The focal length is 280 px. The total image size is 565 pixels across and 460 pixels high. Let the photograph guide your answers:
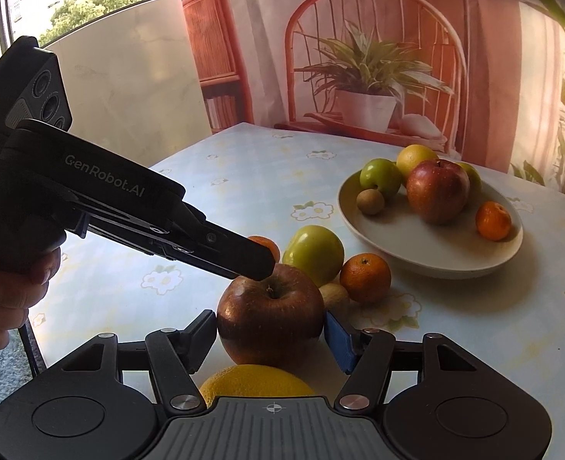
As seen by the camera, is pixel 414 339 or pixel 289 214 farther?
pixel 289 214

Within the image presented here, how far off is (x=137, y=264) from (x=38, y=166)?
21.8cm

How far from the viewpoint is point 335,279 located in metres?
0.21

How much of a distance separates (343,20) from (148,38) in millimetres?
723

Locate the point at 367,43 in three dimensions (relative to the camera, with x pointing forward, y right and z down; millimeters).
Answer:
(473, 173, -376)

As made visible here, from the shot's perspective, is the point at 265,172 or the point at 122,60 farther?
the point at 122,60

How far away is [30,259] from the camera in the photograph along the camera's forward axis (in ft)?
0.35

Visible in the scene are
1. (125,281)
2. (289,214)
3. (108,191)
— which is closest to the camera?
(108,191)

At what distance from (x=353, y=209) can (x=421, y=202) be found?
0.234 feet

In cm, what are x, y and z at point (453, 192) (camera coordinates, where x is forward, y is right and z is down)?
(21.9, 15.0, -3.5)

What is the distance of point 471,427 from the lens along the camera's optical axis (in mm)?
40

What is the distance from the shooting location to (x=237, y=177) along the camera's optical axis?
16.16 inches

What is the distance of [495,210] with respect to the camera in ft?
0.71

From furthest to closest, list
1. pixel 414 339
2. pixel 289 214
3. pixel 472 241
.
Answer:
1. pixel 289 214
2. pixel 472 241
3. pixel 414 339

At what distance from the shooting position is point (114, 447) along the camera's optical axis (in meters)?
0.04

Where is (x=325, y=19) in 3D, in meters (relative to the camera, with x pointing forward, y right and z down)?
(0.483, 0.095, -0.445)

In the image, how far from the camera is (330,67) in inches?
21.79

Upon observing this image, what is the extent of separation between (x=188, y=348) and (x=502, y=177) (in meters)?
0.47

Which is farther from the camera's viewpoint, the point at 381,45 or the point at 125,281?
the point at 381,45

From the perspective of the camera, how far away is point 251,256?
134 mm

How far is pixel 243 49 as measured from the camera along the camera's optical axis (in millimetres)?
632

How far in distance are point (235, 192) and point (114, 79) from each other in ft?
2.83

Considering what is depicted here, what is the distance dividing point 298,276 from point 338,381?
3.10 inches
